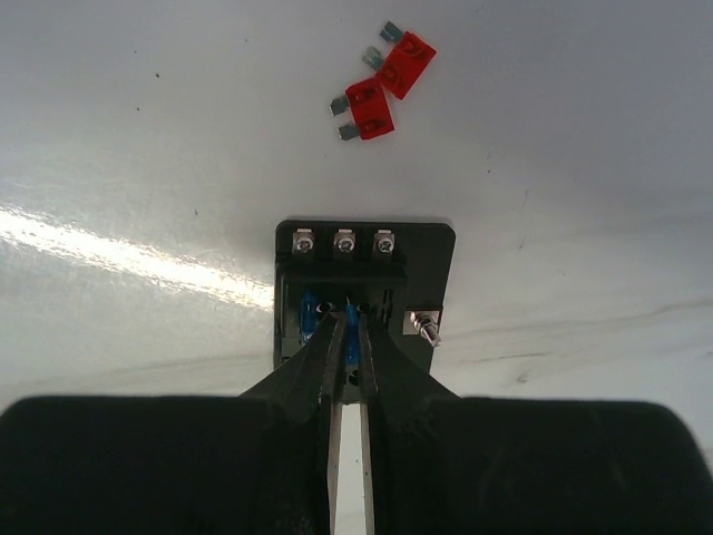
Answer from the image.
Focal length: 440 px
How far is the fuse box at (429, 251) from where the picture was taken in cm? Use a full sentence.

Along the camera's viewing axis, the fuse box at (429, 251) is 17.6 cm out.

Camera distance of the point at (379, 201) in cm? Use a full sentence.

From where the picture was taken, the point at (379, 201) is about 16.7 cm away.

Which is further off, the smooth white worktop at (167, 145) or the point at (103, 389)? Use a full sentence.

Between the smooth white worktop at (167, 145) and the point at (103, 389), the more distant from the lens is the point at (103, 389).

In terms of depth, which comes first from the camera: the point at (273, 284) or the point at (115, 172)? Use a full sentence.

Of the point at (273, 284) and the point at (115, 172), the one in front from the camera's view is the point at (115, 172).

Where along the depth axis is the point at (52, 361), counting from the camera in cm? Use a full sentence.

The picture puts the point at (52, 361) at a depth of 16.9 cm.

